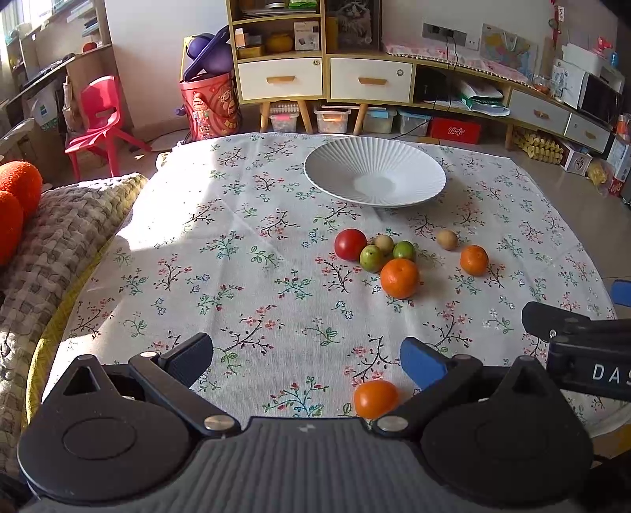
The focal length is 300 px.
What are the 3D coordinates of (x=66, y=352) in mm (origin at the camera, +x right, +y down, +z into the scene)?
(-272, 92, 239)

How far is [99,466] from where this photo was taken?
0.037 meters

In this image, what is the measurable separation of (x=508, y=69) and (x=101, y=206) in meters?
1.738

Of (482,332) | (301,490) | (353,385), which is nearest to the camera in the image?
(301,490)

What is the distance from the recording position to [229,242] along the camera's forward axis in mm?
359

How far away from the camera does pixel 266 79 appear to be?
1.050 metres

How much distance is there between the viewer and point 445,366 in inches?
3.71

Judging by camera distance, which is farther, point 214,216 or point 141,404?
point 214,216

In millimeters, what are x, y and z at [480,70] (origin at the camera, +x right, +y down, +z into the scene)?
(808, -928, 949)

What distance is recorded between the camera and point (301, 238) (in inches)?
14.20

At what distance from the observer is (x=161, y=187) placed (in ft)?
1.462

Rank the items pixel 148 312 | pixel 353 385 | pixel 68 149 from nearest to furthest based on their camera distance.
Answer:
pixel 353 385, pixel 148 312, pixel 68 149

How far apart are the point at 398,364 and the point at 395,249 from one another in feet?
0.427

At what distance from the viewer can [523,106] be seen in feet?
3.283

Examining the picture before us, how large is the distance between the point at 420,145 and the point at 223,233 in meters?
0.441

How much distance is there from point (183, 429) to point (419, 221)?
0.383m

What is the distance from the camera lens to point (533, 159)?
1216 millimetres

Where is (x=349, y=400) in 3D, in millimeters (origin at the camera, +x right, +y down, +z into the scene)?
(35, 109, 228)

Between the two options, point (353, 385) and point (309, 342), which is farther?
point (309, 342)

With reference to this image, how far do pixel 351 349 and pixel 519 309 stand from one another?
210mm

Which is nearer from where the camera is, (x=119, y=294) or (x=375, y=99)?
(x=119, y=294)

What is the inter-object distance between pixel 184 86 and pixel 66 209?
1.034 meters

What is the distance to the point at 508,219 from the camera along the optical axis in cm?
38.6
